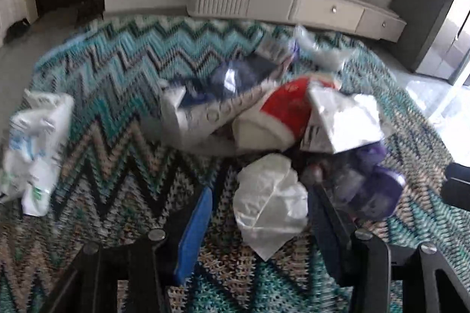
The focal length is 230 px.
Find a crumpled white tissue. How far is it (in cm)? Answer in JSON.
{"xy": [269, 204], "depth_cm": 14.8}
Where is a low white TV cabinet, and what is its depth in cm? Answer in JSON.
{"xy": [294, 3], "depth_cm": 131.8}
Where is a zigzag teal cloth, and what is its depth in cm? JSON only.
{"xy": [119, 71], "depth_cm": 23.6}
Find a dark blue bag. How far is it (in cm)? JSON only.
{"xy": [237, 75], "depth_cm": 18.7}
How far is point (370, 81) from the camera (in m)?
0.351
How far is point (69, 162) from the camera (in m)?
0.149
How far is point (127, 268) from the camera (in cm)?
6.0
